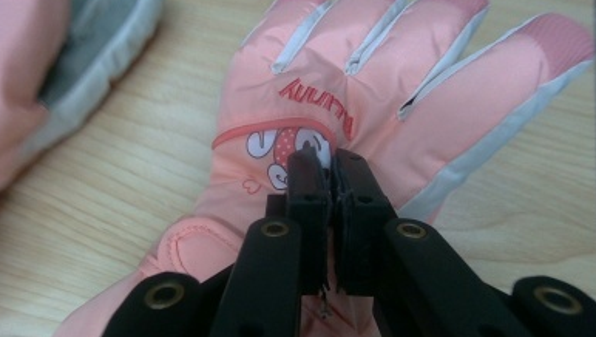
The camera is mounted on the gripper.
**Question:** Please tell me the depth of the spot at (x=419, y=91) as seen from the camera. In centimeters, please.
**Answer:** 12.8 cm

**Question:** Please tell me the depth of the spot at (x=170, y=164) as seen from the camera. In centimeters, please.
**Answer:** 16.9 cm

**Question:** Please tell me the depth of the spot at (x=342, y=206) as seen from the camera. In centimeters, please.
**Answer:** 8.2 cm

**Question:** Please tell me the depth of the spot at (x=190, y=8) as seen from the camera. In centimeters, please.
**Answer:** 20.8 cm

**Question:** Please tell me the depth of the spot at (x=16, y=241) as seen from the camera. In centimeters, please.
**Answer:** 15.3 cm

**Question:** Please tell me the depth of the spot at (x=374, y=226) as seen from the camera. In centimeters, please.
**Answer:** 7.8 cm

